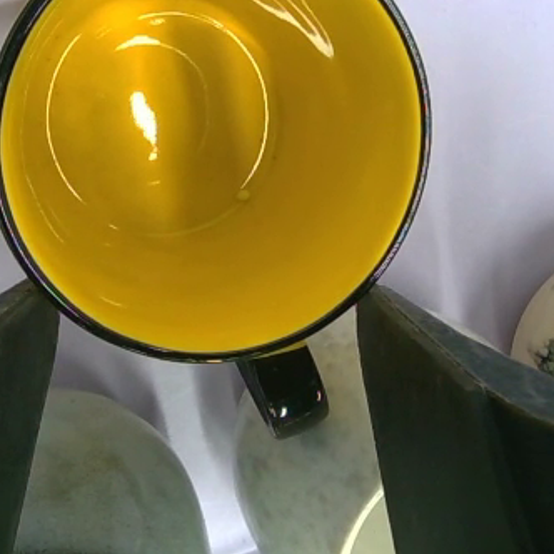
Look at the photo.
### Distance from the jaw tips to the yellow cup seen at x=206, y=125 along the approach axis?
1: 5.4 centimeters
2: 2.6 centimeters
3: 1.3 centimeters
1

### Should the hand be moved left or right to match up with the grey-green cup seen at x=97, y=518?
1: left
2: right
1

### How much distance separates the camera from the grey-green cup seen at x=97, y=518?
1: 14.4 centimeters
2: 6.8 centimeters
1

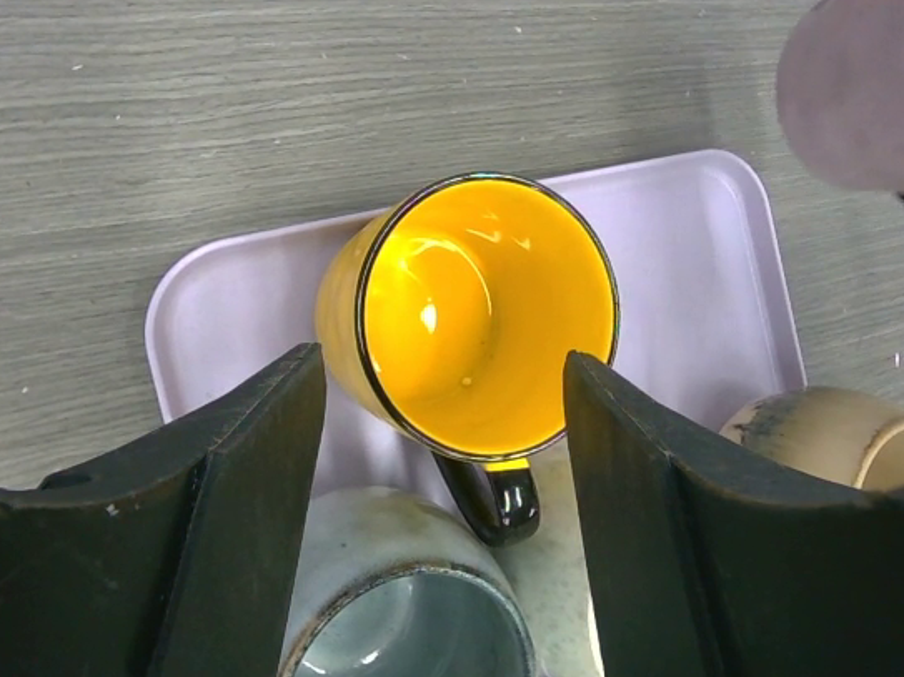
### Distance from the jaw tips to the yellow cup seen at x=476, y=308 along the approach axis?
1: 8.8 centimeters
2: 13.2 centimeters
1

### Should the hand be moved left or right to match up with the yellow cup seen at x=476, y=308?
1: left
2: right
2

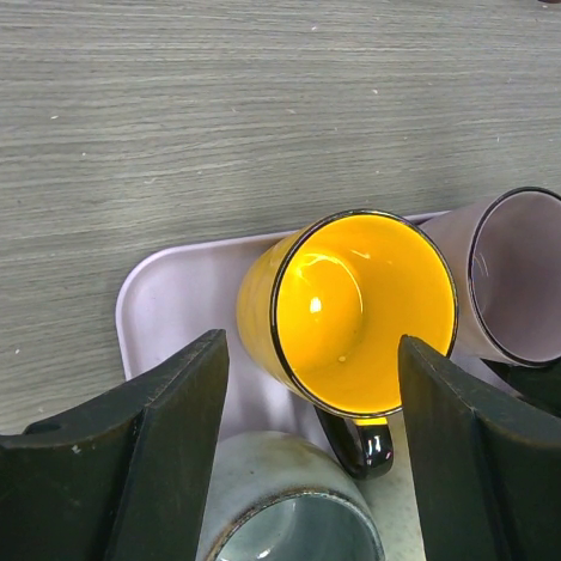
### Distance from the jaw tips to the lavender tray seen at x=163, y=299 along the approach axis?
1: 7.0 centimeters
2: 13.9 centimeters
1

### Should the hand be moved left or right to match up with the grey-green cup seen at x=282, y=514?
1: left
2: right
1

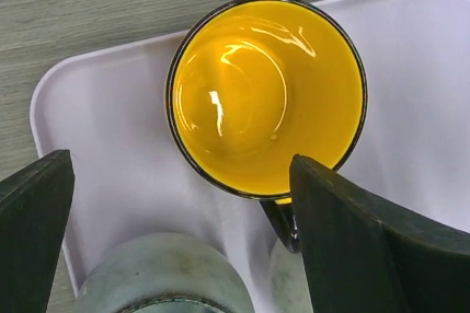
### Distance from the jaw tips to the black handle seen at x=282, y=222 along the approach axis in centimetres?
0.8 centimeters

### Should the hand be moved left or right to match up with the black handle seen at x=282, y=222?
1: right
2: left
1

